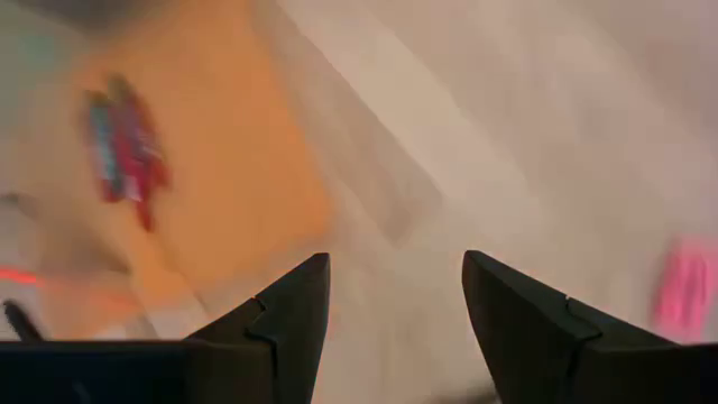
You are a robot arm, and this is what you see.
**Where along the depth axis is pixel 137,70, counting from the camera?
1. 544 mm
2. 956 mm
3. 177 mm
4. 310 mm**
4

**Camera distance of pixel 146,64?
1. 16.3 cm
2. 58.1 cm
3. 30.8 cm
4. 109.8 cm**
3

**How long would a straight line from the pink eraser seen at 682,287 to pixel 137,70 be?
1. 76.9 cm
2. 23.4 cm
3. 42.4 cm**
3

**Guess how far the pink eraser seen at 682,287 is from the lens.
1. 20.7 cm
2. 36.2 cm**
1

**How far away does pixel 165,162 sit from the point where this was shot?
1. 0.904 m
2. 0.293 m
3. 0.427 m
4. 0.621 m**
2

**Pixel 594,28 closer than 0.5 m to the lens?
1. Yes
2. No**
1

